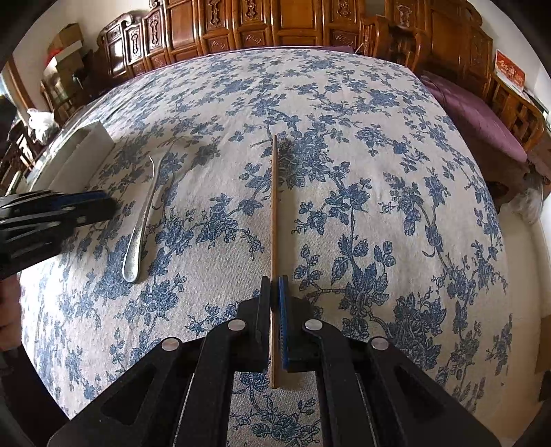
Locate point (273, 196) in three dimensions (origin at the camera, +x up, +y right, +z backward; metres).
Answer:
(0.027, -0.001, -0.159)

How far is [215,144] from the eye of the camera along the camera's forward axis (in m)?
0.205

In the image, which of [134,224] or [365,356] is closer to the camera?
[365,356]

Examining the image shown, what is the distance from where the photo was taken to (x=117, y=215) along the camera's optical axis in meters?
0.175

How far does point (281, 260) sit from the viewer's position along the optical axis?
0.138 m

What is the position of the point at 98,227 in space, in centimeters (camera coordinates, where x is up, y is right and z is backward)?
(0.5, -19.1, -17.2)

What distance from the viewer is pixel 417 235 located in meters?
0.136

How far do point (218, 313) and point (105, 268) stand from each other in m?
0.123

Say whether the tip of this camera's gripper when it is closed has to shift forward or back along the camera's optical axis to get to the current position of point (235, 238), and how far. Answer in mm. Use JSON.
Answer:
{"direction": "forward", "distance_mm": 20}

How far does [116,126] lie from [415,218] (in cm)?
49.7

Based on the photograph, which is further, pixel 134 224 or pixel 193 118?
pixel 193 118

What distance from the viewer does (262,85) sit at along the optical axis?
0.273 metres

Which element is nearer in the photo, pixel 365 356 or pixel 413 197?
pixel 365 356

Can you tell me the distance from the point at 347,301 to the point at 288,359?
0.229ft

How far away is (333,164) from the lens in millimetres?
176

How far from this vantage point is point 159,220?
165 millimetres

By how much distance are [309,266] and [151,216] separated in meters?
0.143

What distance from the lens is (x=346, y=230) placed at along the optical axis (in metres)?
0.144

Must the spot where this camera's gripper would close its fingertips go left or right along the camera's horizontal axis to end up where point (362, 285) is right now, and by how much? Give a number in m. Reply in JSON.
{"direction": "right", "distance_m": 0.055}

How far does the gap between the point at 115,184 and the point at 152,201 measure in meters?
0.087

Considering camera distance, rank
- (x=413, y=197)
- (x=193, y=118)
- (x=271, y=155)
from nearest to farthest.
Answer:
1. (x=413, y=197)
2. (x=271, y=155)
3. (x=193, y=118)

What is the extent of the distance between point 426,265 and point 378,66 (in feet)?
1.541

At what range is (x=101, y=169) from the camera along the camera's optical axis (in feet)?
0.739

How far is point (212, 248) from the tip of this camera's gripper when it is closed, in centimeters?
5.5

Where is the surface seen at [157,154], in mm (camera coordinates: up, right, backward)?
(93, -139, -213)

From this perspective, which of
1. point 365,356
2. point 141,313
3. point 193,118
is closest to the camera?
point 365,356

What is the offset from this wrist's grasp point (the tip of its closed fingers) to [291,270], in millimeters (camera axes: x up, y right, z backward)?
(12, 10, -5)
